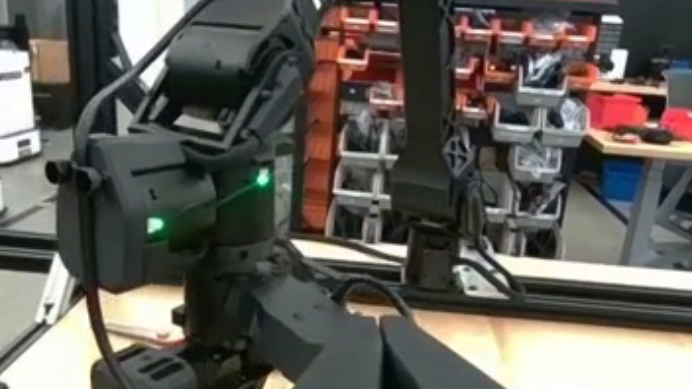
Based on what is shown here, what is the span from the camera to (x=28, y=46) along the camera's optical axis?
3.632 metres

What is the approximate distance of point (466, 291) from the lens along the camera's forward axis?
66.9 cm

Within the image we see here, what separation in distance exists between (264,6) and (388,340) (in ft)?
0.988

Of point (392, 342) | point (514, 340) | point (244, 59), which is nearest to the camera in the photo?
point (392, 342)

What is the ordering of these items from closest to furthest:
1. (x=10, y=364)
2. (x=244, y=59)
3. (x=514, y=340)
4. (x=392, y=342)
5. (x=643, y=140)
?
1. (x=392, y=342)
2. (x=244, y=59)
3. (x=10, y=364)
4. (x=514, y=340)
5. (x=643, y=140)

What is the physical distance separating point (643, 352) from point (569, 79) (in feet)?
5.505

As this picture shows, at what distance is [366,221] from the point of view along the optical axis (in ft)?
7.548

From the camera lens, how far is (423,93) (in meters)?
0.576

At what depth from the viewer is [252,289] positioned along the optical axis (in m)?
0.366

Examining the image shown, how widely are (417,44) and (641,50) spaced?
3.757 m

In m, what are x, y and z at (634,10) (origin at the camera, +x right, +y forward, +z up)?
(1.670, 3.838, 1.064)

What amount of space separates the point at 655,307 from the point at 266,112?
522mm

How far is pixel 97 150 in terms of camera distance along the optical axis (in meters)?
0.290

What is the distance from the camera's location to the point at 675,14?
383.0 centimetres

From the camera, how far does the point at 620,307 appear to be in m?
0.663

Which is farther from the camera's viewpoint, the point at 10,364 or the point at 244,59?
the point at 10,364

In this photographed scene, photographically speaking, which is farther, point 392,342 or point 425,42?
point 425,42

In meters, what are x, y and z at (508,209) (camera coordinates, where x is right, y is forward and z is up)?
(0.557, 2.229, -0.054)

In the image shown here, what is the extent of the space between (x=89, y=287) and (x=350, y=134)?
2002 millimetres

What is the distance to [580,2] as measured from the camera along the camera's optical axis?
6.791ft

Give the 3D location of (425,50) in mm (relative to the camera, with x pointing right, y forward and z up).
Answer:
(67, 555, 123)

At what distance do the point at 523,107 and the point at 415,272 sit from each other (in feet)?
5.217

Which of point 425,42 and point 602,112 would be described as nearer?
point 425,42
